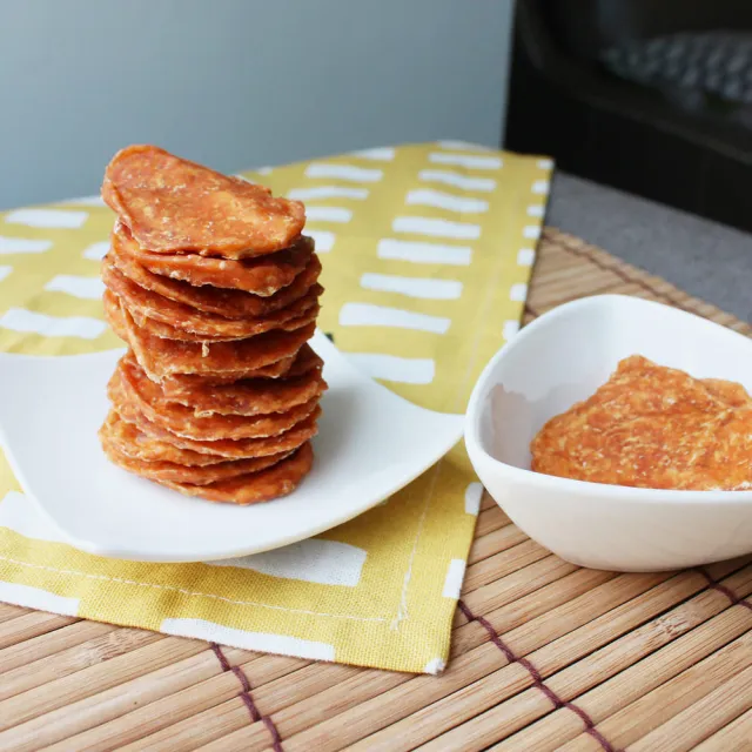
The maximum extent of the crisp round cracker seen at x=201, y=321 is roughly 5.8 centimetres.
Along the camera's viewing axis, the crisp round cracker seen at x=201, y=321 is 40.1 centimetres out.
